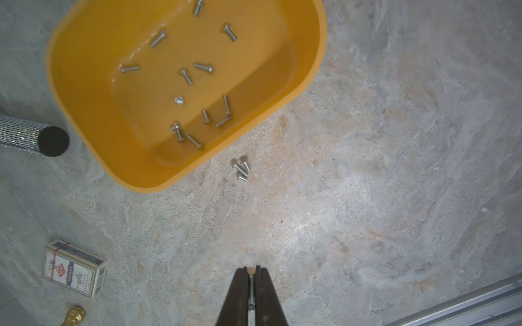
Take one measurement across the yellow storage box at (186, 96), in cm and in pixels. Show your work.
Real span ≈ 22.4 cm
Edges: (54, 96), (297, 96)
Apparent span = 297 − 54 = 243 px
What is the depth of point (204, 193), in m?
0.248
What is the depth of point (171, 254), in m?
0.274
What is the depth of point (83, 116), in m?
0.186
